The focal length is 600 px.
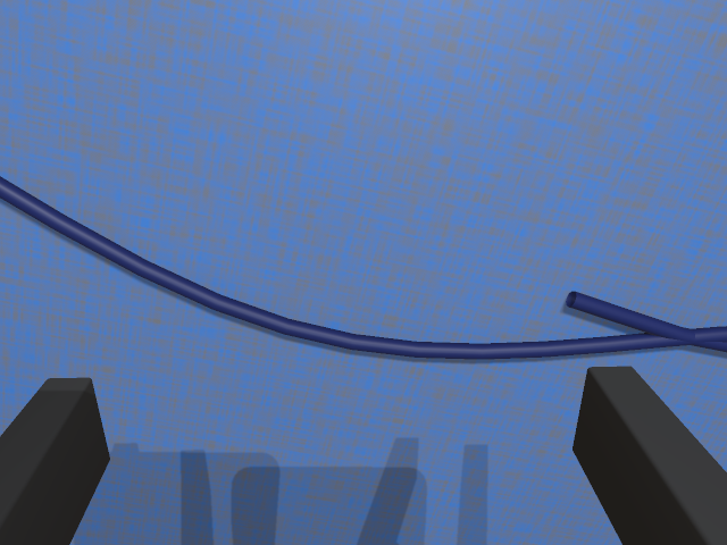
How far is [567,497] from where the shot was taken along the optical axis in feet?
0.71

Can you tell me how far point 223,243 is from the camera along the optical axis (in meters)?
0.17

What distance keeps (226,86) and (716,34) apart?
0.396 ft

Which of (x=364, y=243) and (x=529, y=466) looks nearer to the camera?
(x=364, y=243)

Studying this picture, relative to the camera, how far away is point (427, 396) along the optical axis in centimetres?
19.4

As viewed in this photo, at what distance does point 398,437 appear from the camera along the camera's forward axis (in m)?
0.20

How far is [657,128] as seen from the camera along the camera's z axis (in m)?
0.16

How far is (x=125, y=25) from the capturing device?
141 mm

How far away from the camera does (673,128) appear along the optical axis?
0.526 feet

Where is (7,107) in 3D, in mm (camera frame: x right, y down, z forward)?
(-90, -42, 147)

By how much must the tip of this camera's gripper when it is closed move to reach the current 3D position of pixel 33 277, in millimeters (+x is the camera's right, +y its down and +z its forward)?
(-91, -22, 68)

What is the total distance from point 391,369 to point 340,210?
0.06 meters

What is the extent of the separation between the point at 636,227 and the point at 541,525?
117mm

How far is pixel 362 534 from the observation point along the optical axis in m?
0.22

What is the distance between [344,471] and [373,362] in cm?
4.6

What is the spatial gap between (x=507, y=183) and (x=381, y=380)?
0.07 metres

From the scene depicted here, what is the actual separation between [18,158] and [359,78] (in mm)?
91

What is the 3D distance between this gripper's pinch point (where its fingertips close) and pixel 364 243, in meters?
0.08

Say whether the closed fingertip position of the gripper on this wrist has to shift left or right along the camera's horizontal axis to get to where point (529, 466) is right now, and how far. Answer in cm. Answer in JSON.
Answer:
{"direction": "right", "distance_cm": 6.1}

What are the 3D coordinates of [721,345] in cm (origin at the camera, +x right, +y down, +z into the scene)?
(10.7, 2.2, 18.5)

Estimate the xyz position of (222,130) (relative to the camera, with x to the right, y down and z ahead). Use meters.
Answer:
(-0.037, -0.037, 0.153)

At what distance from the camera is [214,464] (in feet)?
0.66
